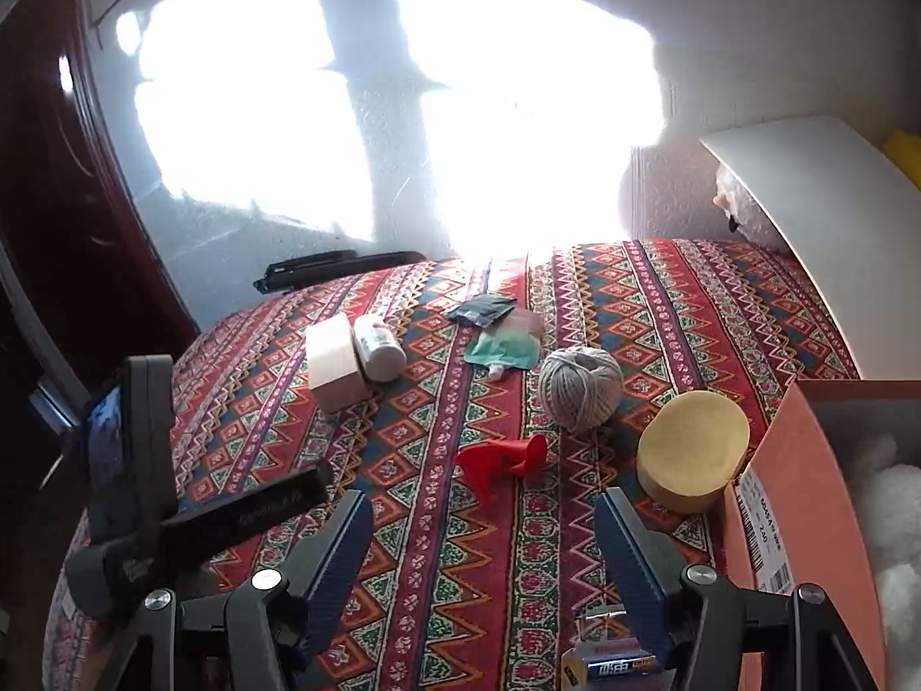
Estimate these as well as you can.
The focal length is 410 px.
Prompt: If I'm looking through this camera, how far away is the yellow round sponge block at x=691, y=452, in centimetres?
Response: Roughly 26.8 cm

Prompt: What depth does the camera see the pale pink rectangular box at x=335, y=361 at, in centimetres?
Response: Roughly 40.1 cm

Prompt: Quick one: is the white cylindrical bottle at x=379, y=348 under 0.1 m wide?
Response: Yep

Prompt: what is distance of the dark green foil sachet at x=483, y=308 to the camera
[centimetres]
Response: Roughly 44.3 cm

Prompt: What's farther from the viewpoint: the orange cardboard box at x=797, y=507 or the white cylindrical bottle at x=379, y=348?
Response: The white cylindrical bottle

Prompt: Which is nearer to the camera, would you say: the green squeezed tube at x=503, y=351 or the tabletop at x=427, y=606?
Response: The tabletop

